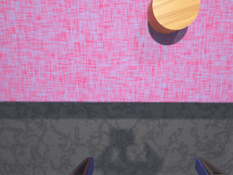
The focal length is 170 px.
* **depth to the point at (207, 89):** 21 centimetres
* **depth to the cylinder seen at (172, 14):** 16 centimetres
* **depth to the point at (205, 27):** 20 centimetres
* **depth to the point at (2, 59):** 22 centimetres
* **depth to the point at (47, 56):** 22 centimetres
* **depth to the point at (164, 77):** 21 centimetres
